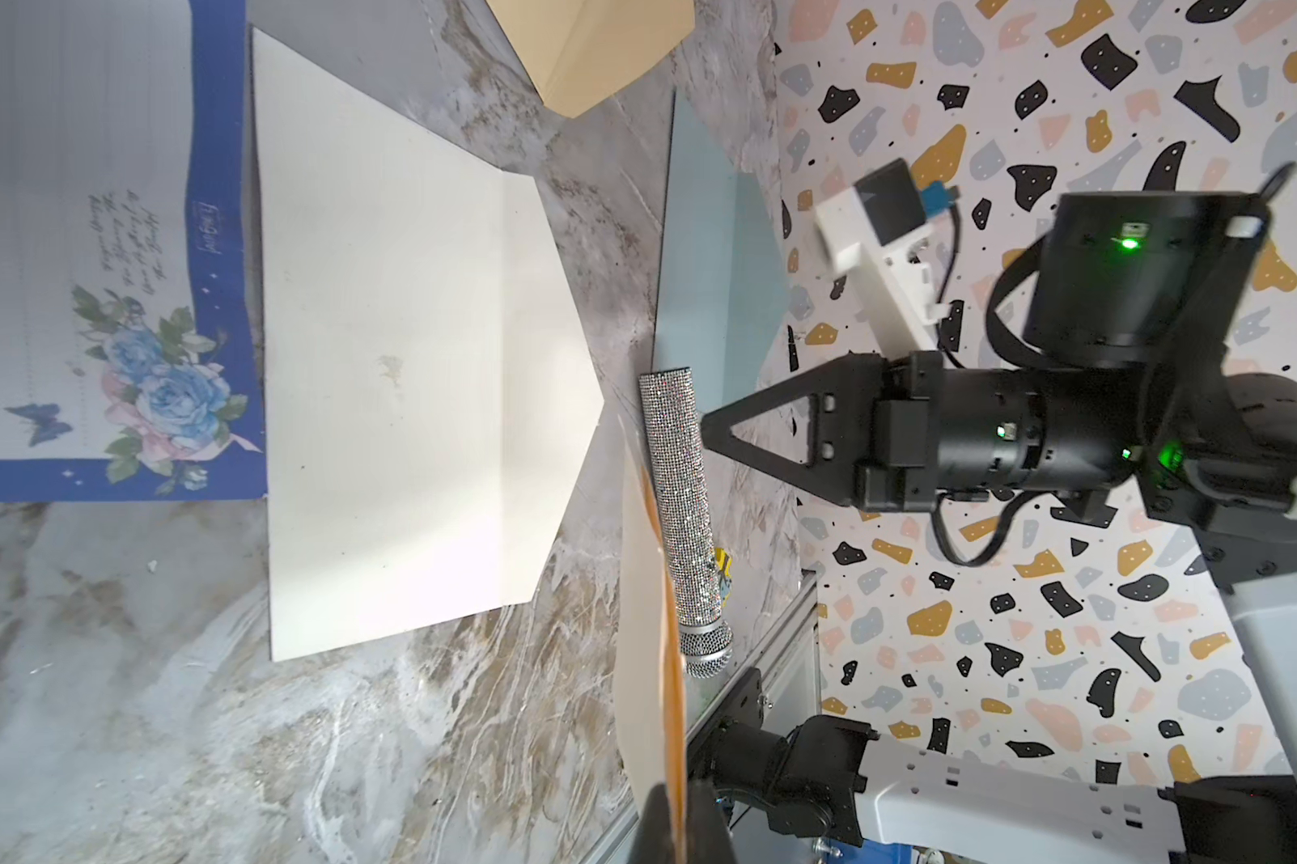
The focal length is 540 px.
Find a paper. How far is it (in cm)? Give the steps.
Location: (434, 400)
Edges: (265, 345), (582, 335)
Size in the image = √((582 - 265)² + (345 - 335)²) = 317 px
True size ≈ 16.7 cm
Depth = focal length × true size / size in the image = 540 × 16.7 / 317 = 28.4 cm
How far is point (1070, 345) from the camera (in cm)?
23.7
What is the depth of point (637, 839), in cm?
8.0
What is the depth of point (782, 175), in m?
0.638
